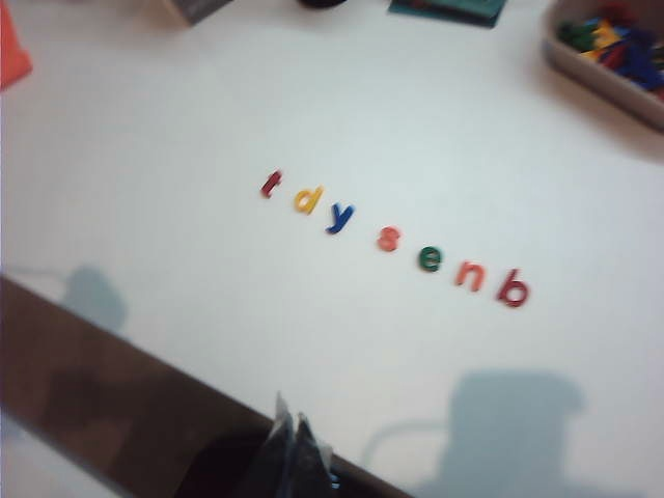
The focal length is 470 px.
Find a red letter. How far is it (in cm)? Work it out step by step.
Location: (510, 284)
Edge pixels: (504, 282), (527, 295)
Apparent size = √((527 − 504)² + (295 − 282)²) = 26 px
True size ≈ 2.2 cm
Distance = focal length × true size / apparent size = 470 × 2.2 / 26 = 39.8 cm
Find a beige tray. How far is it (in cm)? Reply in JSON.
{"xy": [593, 75], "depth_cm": 44.9}
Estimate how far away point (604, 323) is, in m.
0.394
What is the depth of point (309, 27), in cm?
58.8
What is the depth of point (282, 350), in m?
0.445
